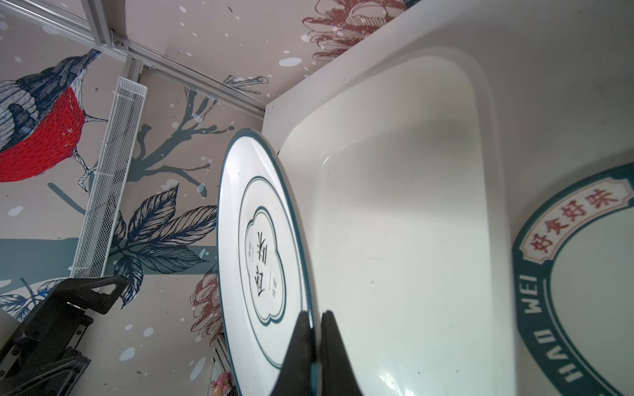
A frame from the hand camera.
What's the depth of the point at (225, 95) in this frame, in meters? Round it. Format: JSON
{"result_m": 0.71}
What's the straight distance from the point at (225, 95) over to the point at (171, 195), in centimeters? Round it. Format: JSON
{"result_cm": 33}
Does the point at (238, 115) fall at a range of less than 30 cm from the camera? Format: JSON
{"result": false}
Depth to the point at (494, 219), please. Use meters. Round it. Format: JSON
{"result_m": 0.14}
